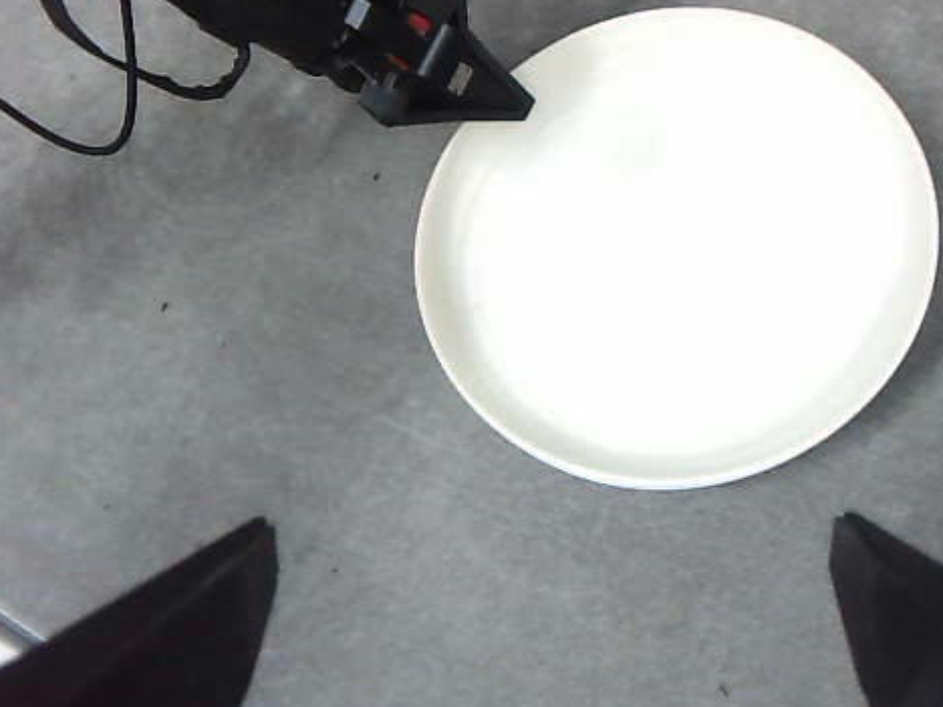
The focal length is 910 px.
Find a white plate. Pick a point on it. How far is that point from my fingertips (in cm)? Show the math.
Where the fingertips would meet: pixel (561, 545), depth ≈ 12.3 cm
White plate: pixel (680, 268), depth ≈ 38.9 cm
Ahead = object depth − fingertip depth = 38.9 − 12.3 = 26.6 cm
Right of the fingertips ≈ 5.3 cm
Down from the fingertips ≈ -5.5 cm
Distance = √(ahead² + right² + down²) = √(26.6² + 5.3² + (-5.5)²) = 27.7 cm
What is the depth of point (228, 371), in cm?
42.4
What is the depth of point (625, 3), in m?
0.459
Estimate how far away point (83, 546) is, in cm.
40.5
